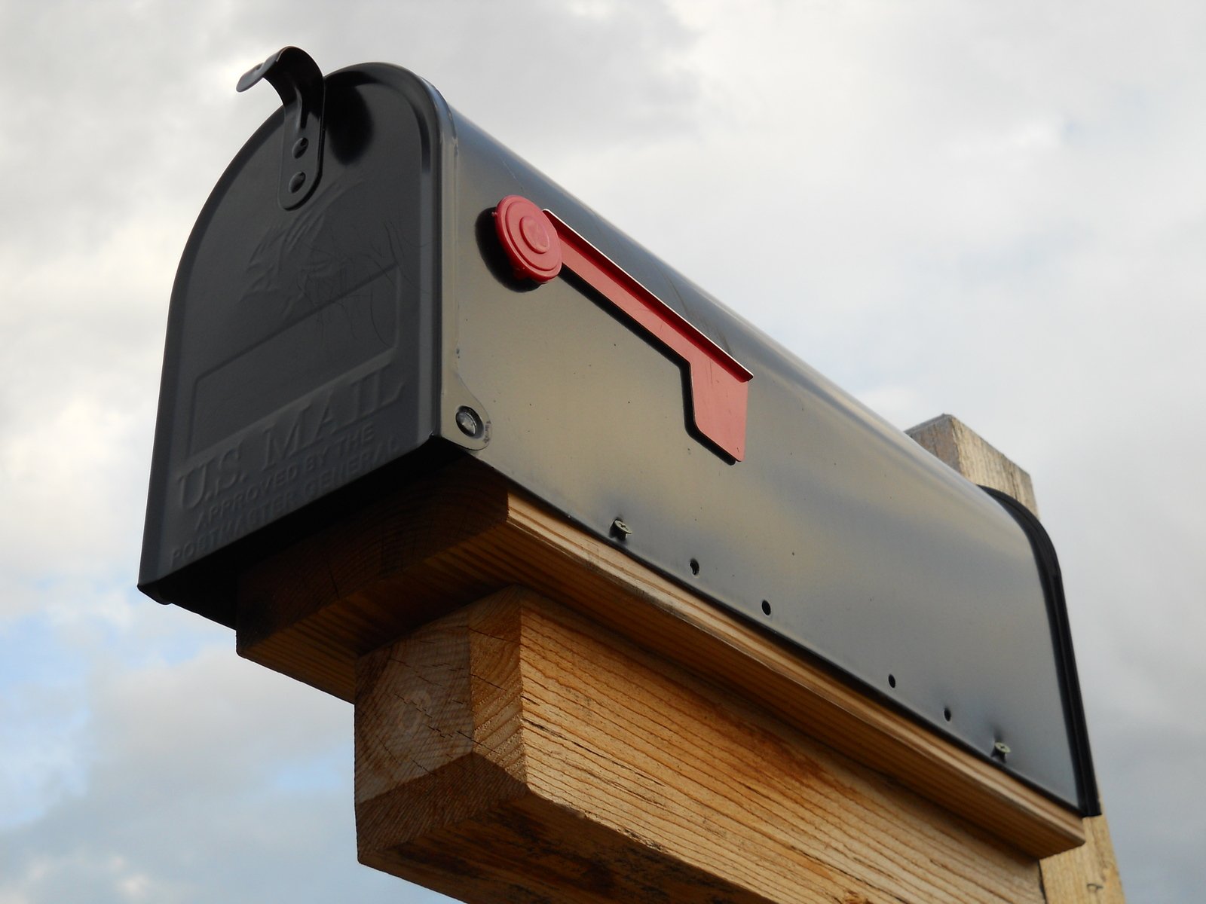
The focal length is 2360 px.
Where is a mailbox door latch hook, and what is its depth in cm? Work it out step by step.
Pixel: (297, 120)
Opposite edges: (287, 47), (304, 200)
Apparent span = √((304 - 287)² + (200 - 47)²) = 154 px
Real span ≈ 6.3 cm
Distance from the camera = focal length × real span / apparent span = 2360 × 6.3 / 154 = 96.5 cm
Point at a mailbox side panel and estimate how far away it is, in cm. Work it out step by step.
Pixel: (767, 511)
Opposite edges: (449, 246), (1081, 795)
Apparent span = √((1081 - 449)² + (795 - 246)²) = 837 px
Real span ≈ 35.3 cm
Distance from the camera = focal length × real span / apparent span = 2360 × 35.3 / 837 = 99.5 cm
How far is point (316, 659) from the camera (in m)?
0.929
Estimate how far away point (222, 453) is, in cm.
92.5
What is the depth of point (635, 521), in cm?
90.4
